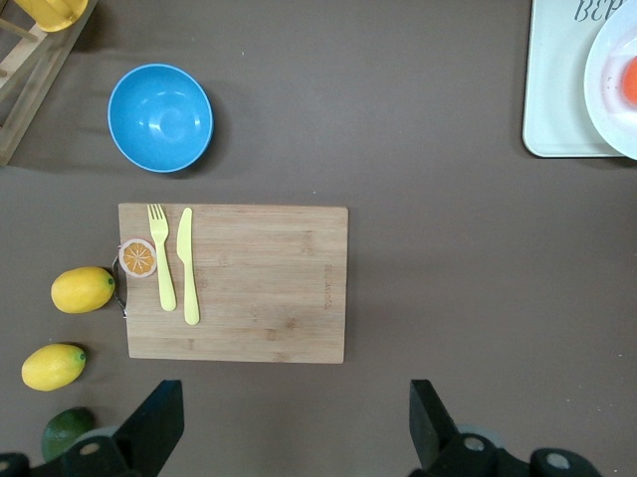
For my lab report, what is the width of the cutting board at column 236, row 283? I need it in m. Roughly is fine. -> 0.24m
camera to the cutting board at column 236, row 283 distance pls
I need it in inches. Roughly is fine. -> 22in
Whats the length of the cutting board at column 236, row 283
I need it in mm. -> 339mm
